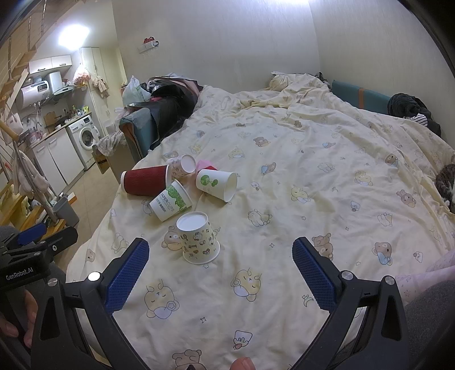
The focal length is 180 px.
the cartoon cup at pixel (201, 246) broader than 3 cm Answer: Yes
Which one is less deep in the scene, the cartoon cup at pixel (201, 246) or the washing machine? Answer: cartoon cup
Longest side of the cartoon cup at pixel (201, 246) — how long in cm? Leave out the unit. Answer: 9.4
